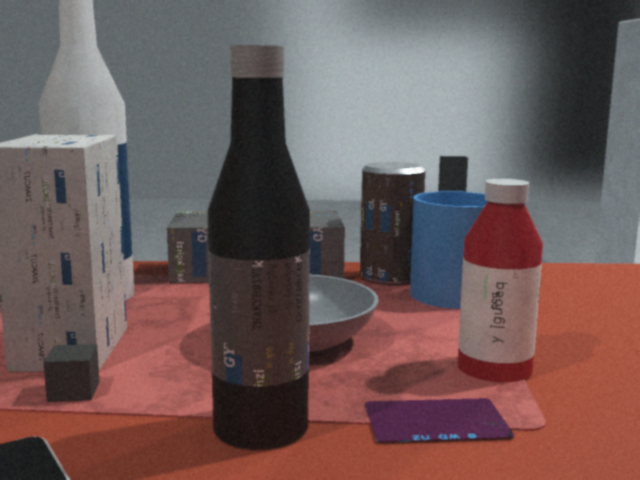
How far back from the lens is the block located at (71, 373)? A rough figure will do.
about 48 cm
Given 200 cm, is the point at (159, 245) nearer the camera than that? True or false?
false
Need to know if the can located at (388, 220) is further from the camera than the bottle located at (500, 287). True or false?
true
